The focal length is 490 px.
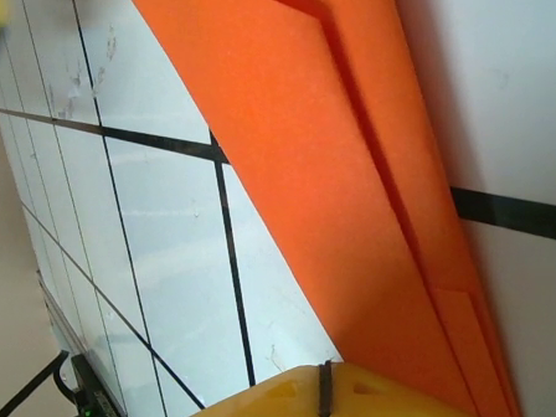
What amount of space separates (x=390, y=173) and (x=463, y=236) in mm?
12

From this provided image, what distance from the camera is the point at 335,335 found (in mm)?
88

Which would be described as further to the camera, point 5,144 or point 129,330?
point 5,144

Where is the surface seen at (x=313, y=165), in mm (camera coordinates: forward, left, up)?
(76, -6, 7)

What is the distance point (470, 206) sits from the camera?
0.061 metres

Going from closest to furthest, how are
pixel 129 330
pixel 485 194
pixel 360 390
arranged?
1. pixel 485 194
2. pixel 360 390
3. pixel 129 330

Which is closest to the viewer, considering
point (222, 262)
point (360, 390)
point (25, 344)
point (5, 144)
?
point (360, 390)

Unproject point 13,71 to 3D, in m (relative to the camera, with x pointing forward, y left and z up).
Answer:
(0.356, 0.185, 0.096)

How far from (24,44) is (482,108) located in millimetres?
302

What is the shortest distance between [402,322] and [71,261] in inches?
13.25

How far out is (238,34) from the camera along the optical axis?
8.1 centimetres

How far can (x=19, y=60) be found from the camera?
1.061 ft

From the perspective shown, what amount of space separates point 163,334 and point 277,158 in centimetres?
14.2

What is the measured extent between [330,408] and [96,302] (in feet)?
0.921

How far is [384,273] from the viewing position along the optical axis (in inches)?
2.79

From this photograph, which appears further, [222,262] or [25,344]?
[25,344]

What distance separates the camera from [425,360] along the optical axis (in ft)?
0.230

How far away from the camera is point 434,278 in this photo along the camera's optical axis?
64mm

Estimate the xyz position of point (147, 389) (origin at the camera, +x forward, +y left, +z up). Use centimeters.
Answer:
(26.0, 6.8, -9.4)

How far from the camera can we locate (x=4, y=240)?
59.1cm

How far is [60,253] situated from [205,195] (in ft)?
1.031

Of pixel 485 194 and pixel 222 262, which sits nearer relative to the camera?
pixel 485 194

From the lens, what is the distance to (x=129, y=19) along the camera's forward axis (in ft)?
0.467
